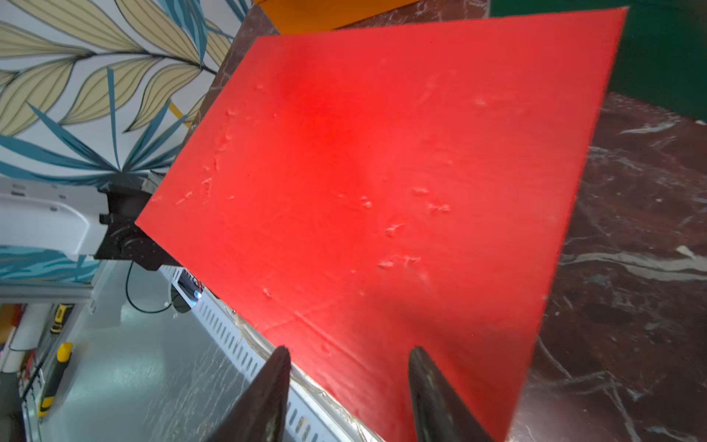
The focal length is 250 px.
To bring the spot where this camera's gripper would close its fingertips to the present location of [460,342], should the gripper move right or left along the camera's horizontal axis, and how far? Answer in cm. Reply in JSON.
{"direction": "right", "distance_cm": 5.0}

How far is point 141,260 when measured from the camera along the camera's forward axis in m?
0.33

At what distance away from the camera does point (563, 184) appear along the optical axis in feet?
0.39

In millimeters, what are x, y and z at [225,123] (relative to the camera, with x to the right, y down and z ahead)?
(-128, -91, 259)

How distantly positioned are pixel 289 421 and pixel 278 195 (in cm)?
26.0

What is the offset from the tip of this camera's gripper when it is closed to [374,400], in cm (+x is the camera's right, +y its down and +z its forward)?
(1.2, 2.9, 2.1)

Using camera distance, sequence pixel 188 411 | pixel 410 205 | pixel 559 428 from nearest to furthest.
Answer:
pixel 410 205
pixel 559 428
pixel 188 411

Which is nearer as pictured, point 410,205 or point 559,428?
point 410,205

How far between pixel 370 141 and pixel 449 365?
133 mm

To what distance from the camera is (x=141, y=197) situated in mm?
332

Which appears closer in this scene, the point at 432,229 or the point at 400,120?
the point at 432,229

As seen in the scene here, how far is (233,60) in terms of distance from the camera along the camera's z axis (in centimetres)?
56.1

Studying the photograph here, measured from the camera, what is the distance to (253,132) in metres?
0.24

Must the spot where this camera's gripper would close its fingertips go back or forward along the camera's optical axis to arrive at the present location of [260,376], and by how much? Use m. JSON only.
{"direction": "back", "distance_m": 0.018}

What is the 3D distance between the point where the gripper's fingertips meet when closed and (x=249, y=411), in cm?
4.0

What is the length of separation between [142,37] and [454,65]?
0.65 metres

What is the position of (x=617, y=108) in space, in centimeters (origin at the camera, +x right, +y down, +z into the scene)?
(24.8, -9.3, 22.7)

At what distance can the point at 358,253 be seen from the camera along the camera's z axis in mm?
148

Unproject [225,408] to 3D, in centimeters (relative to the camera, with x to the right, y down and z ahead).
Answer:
(-16.5, 24.1, 33.6)

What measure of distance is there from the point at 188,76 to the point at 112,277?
1.550 ft

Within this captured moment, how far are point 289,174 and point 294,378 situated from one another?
0.24 metres

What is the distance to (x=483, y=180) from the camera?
0.445ft

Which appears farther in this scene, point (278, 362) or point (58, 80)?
point (58, 80)

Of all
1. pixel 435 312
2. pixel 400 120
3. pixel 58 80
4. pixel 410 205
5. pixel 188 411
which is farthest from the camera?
pixel 58 80

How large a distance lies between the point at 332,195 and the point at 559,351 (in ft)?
0.73

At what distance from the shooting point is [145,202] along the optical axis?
0.33 m

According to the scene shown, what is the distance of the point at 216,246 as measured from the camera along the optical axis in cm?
19.8
